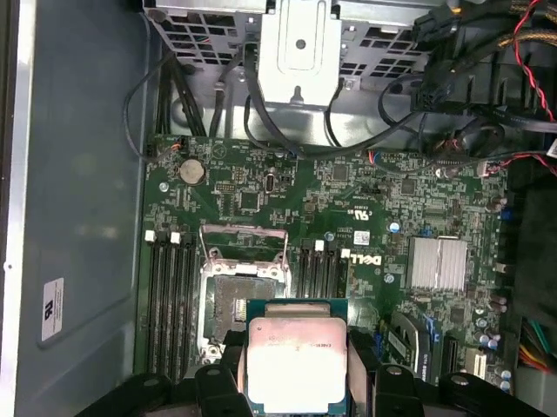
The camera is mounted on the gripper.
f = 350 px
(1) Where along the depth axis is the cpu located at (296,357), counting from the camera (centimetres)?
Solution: 14.2 centimetres.
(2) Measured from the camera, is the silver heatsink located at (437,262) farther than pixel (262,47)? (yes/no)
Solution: Yes.
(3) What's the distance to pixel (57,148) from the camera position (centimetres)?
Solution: 16.5 centimetres.
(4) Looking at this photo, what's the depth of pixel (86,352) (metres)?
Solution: 0.222 metres.
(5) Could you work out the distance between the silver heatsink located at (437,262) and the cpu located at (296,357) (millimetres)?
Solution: 189 millimetres.
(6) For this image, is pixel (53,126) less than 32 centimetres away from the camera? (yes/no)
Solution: Yes.
